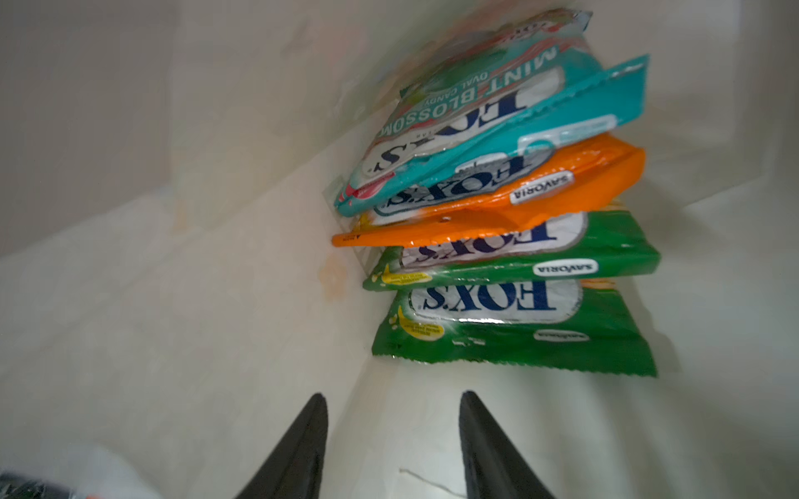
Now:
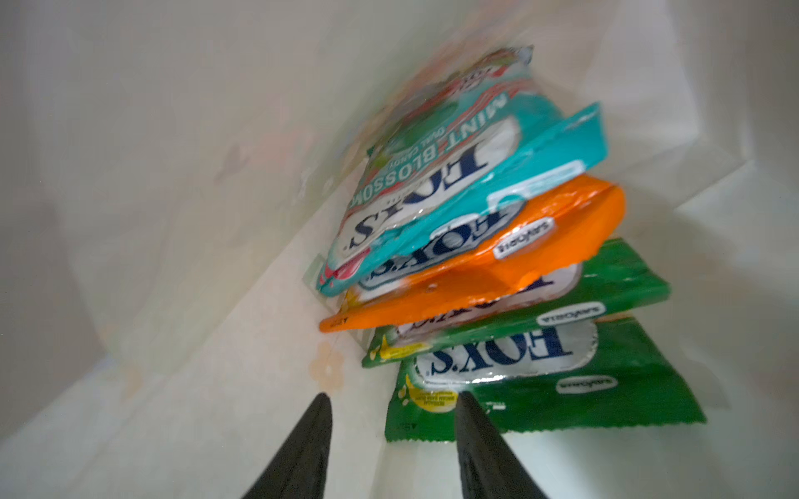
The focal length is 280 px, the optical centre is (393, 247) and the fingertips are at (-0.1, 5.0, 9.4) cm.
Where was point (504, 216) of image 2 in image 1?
[528, 166]
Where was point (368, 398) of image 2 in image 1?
[362, 316]
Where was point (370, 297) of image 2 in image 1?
[383, 222]
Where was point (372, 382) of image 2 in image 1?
[368, 304]
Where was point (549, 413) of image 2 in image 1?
[523, 352]
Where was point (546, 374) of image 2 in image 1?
[527, 323]
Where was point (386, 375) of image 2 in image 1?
[381, 302]
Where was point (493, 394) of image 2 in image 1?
[476, 332]
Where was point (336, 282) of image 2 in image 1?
[355, 201]
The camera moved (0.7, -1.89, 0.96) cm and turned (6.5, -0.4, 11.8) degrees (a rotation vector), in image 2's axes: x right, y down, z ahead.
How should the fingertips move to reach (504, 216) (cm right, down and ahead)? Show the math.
Match in image 1: (528, 166)
Lens distortion: small
Corrected for the turn = (528, 166) rotated by (-6.5, 0.4, -11.8) degrees = (510, 174)
Disparity in y = 174 - 216 = -42 px
Pixels from centre = 174 - 247 = -73 px
Depth = (focal length * move down - pixels from centre * move ahead) / disparity = (280 * (-1.89) - (-73) * 0.96) / (-42) = (-529.2 - (-70.08)) / (-42) = -459.12 / (-42) = 10.9 cm
Right of the camera = (x - centre x) * depth / focal length = (504 - 393) * 10.9 / 280 = 4.3 cm
Down from the camera = (y - centre y) * depth / focal length = (216 - 247) * 10.9 / 280 = -1.2 cm
From the fingertips = (right, down, depth) - fingertips = (4.3, -1.2, 10.9) - (-0.1, 5.0, 9.4) = (4.4, -6.2, 1.5) cm
Would the fingertips close on that exact spot? no
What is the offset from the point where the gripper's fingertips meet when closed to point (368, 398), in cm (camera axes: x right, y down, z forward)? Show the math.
Match in image 1: (362, 316)
Lens distortion: small, but non-square pixels can throw off triangulation
Depth ≈ 17.3 cm
Right of the camera ≈ -1.6 cm
Down from the camera ≈ 8.7 cm
From the fingertips = (right, down, depth) - fingertips = (-1.6, 8.7, 17.3) - (-0.1, 5.0, 9.4) = (-1.5, 3.7, 7.9) cm
Would the fingertips close on that exact spot? no
